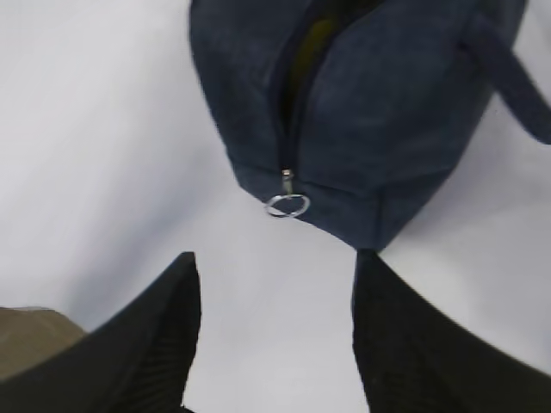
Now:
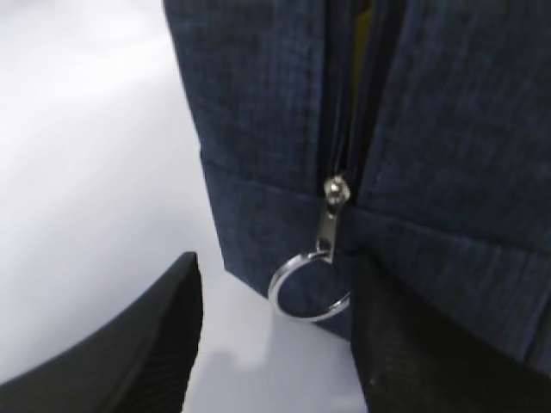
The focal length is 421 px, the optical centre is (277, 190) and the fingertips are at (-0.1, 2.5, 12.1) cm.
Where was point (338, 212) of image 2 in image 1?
[290, 181]
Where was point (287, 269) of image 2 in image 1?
[274, 198]
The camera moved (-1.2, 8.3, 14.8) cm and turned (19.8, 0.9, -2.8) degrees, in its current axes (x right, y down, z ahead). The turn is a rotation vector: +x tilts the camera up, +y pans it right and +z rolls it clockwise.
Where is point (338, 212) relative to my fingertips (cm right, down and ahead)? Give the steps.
Same point in image 1: (290, 181)
Lens distortion: small
Corrected for the turn = (290, 181) rotated by (-19.8, -0.9, 2.8) degrees = (281, 332)
Disparity in y = 332 - 212 = 120 px
Pixels from centre = 332 - 190 = 142 px
Depth = (focal length * move down - pixels from centre * move ahead) / disparity = (421 * 8.3 - 142 * 14.8) / 120 = (3494.3 - 2101.6) / 120 = 1392.7 / 120 = 11.6 cm
Right of the camera = (x - centre x) * depth / focal length = (338 - 277) * 11.6 / 421 = 1.7 cm
Down from the camera = (y - centre y) * depth / focal length = (212 - 190) * 11.6 / 421 = 0.6 cm
From the fingertips = (right, down, depth) - fingertips = (1.7, 0.6, 11.6) - (-0.1, 2.5, 12.1) = (1.8, -1.9, -0.5) cm
If I closed now, would that point be between the fingertips? no
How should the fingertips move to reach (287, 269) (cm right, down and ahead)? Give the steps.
Same point in image 1: (274, 198)
Lens distortion: small
Corrected for the turn = (274, 198) rotated by (-19.8, -0.9, 2.8) degrees = (263, 350)
Disparity in y = 350 - 269 = 81 px
Pixels from centre = 350 - 190 = 160 px
Depth = (focal length * move down - pixels from centre * move ahead) / disparity = (421 * 8.3 - 160 * 14.8) / 81 = (3494.3 - 2368) / 81 = 1126.3 / 81 = 13.9 cm
Right of the camera = (x - centre x) * depth / focal length = (287 - 277) * 13.9 / 421 = 0.3 cm
Down from the camera = (y - centre y) * depth / focal length = (269 - 190) * 13.9 / 421 = 2.6 cm
From the fingertips = (right, down, depth) - fingertips = (0.3, 2.6, 13.9) - (-0.1, 2.5, 12.1) = (0.4, 0.1, 1.8) cm
If I closed now, would that point be between the fingertips? no
